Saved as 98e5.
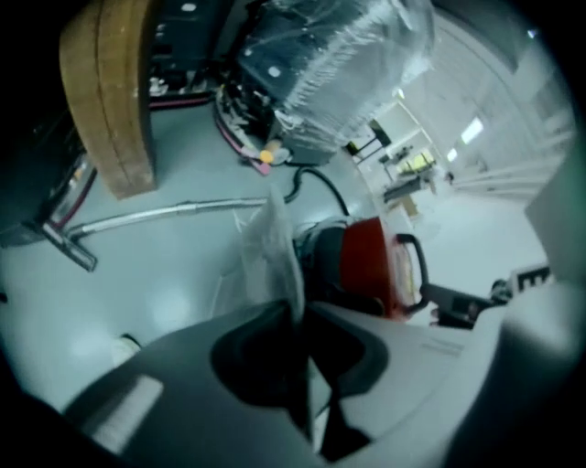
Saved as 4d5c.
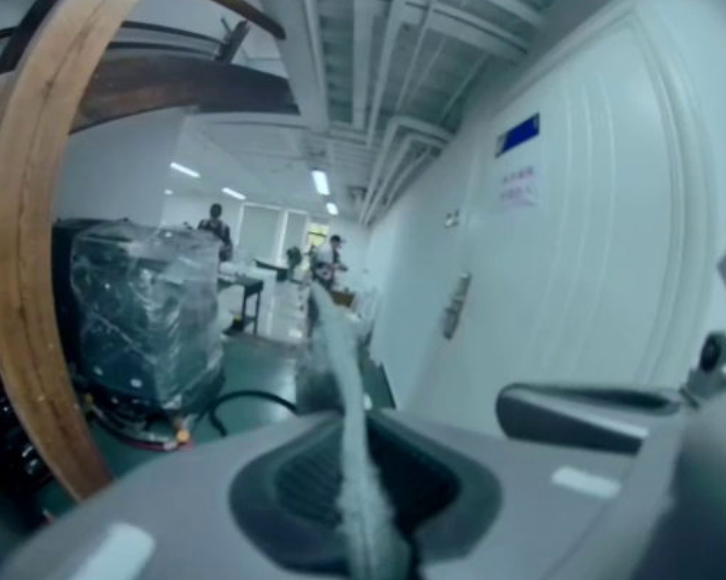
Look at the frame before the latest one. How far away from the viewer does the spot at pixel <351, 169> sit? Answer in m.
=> The depth is 1.4 m.
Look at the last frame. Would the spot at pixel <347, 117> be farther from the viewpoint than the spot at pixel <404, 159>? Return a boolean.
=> false
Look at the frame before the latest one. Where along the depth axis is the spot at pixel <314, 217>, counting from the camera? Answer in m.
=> Approximately 0.7 m.
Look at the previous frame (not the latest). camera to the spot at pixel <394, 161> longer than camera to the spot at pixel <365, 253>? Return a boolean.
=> true
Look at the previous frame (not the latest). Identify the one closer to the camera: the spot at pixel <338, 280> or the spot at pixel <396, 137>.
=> That would be the spot at pixel <338, 280>.
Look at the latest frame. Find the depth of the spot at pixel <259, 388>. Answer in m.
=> I'd estimate 1.4 m.
